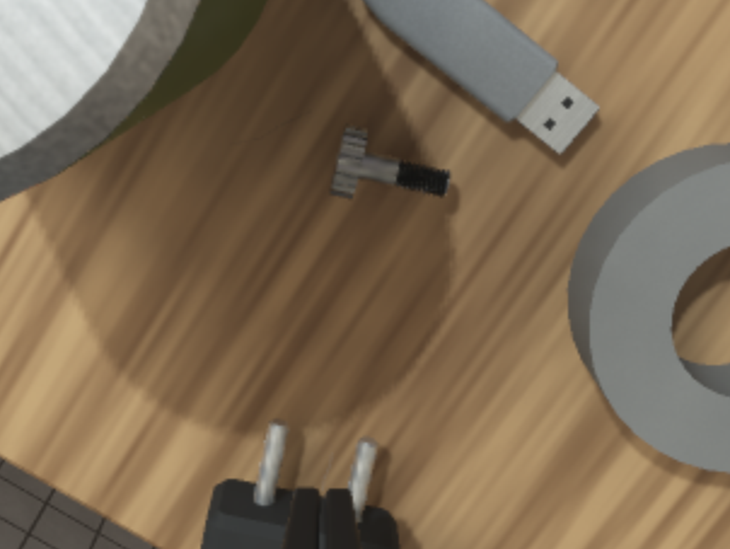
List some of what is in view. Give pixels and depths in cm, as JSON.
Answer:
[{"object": "plug", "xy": [477, 47], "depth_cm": 19.4}, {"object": "bolt", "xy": [380, 170], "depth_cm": 19.9}, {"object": "charger", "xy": [259, 530], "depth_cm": 20.8}]

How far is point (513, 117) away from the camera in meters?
0.20

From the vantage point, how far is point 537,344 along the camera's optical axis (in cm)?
22.0

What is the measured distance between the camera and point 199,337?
0.714 feet

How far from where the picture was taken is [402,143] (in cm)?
20.8

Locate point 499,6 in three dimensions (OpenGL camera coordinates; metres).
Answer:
(0.026, 0.053, -0.201)

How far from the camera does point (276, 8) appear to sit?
0.20 m

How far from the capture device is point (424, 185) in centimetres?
20.1

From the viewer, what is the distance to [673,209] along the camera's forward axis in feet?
0.63

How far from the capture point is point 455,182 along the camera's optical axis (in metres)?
0.21

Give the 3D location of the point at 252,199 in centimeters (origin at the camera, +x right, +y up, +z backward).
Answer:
(-2.3, 1.6, -21.0)
